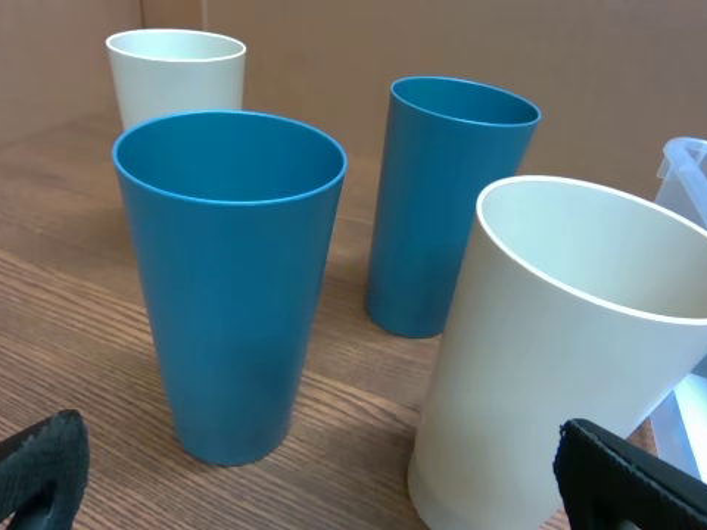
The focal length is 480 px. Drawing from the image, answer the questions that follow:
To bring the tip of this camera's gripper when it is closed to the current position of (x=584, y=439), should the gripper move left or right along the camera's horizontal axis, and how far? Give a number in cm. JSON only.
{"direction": "right", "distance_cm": 4.8}

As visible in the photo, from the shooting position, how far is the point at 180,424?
0.239 meters

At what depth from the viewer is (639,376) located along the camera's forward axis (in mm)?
149

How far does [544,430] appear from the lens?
169 millimetres

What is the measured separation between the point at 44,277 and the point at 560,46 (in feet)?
1.718

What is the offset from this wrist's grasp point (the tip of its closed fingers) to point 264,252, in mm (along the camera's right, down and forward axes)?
(-25, -38, 72)

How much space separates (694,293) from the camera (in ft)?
0.590

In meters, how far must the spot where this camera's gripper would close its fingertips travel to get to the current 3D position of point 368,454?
0.194

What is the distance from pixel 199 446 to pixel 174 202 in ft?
0.489

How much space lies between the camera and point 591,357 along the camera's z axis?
0.481ft

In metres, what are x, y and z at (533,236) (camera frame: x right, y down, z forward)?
(0.079, -0.013, 0.214)

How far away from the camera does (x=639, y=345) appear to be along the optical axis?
0.464 ft

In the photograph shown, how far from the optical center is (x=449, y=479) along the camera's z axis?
0.692 feet

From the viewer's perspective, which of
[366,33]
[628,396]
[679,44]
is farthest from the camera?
[366,33]

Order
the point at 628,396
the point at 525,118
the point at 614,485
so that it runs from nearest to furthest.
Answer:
1. the point at 614,485
2. the point at 628,396
3. the point at 525,118

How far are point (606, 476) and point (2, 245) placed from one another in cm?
44.5

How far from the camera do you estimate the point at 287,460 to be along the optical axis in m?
0.262

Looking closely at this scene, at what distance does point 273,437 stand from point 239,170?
0.467ft

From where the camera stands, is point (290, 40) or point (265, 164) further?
point (290, 40)

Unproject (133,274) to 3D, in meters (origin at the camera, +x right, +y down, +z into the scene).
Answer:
(-0.175, 0.008, 0.369)

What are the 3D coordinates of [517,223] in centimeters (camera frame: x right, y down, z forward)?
(7.0, -1.8, 20.9)

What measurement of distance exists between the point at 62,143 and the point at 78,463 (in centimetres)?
56.5

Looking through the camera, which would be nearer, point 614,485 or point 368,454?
point 614,485

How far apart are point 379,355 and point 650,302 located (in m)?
0.180

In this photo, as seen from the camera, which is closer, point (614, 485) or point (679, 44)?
point (614, 485)

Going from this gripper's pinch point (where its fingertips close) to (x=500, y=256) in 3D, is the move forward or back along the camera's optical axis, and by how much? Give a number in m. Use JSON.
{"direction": "forward", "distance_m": 0.061}

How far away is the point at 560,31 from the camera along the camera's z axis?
1.606ft
